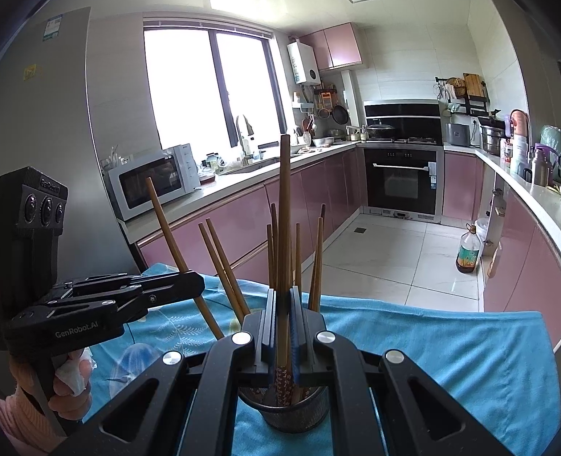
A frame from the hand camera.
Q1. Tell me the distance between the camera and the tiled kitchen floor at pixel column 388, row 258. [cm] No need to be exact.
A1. ~158 cm

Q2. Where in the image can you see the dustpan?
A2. no dustpan visible

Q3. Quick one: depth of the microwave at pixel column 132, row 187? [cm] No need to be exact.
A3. ~82 cm

